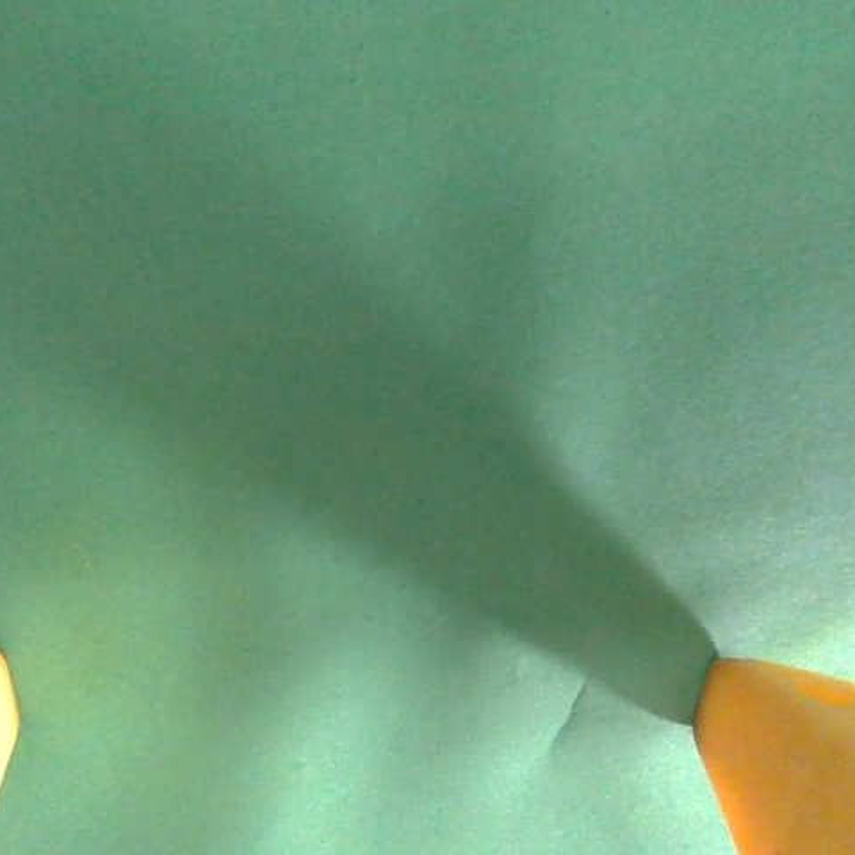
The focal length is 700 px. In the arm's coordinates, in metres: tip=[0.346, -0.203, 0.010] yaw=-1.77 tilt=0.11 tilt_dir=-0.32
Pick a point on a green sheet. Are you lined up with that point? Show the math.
Green sheet: pixel (364, 268)
Where the gripper would land: (357, 689)
Offset right in the picture: about 0.000 m
Offset up in the picture: about 0.055 m
Picture right, in the arm's axes = (cos(yaw), sin(yaw)) = (cos(-1.77), sin(-1.77)) = (-0.198, -0.980)
Picture up, in the arm's axes = (-sin(yaw), cos(yaw)) = (0.980, -0.198)
Move = offset right * picture right + offset up * picture up = 0.000 * (-0.198, -0.980) + 0.055 * (0.980, -0.198) = (0.054, -0.011) m
Target = tip + move = (0.346, -0.203) + (0.054, -0.011) = (0.400, -0.214) m
Distance to move = sqrt(0.054^2 + (-0.011)^2) = 0.055 m
Lined up (within 0.02 m)? 0.055 >= 0.02, so no
